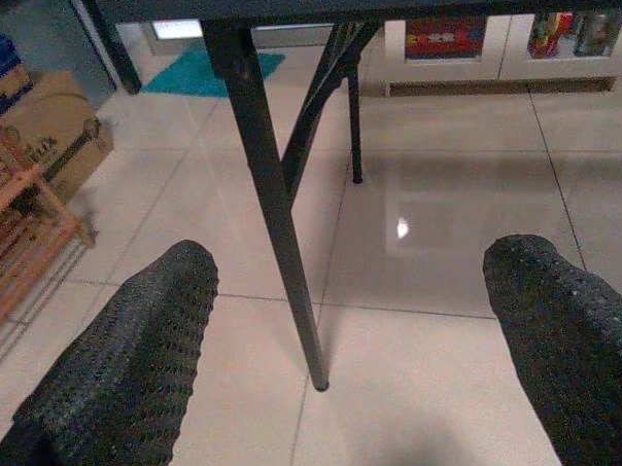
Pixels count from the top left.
does point (303,390) sit further than 600 mm away from the lens
Write 1 for yes and 0 for no. -> 1
Which has the larger depth value, the black table leg at (277,218) or point (262,128)? -> black table leg at (277,218)
I want to know how far point (43,254) is from the camera. Measure in mm. Roughly is fine. Just the number. -> 1018
